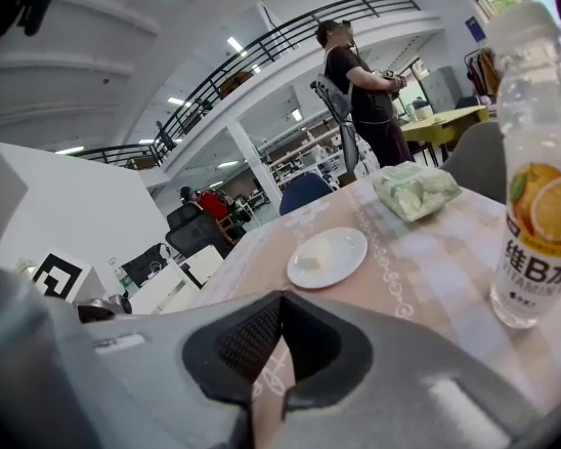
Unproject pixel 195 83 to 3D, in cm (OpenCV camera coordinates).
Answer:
(-216.1, -345.4, 268.5)

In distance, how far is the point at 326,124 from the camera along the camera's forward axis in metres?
2.534

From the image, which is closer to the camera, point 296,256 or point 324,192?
point 296,256

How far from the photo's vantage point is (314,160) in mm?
2832

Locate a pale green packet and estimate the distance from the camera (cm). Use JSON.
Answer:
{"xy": [418, 190], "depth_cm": 18.4}

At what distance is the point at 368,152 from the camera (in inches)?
98.30

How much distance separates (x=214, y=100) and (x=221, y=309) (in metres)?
4.023

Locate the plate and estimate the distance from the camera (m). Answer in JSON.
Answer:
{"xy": [328, 256], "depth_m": 0.263}

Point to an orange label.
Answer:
(549, 186)

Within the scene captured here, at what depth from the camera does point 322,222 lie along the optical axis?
1.296ft

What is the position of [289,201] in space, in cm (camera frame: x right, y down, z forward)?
(6.2, -16.4, 109.2)

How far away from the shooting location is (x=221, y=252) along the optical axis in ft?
4.767

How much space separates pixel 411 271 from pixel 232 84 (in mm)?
4019

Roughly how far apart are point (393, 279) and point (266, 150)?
3.400 meters

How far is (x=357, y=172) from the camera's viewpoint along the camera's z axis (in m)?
2.767

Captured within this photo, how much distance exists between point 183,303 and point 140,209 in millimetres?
1554

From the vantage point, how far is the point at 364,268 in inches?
7.89

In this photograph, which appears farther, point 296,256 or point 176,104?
point 176,104

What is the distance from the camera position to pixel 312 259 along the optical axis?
0.915ft

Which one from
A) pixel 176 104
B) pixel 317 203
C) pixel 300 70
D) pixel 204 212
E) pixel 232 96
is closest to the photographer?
pixel 317 203
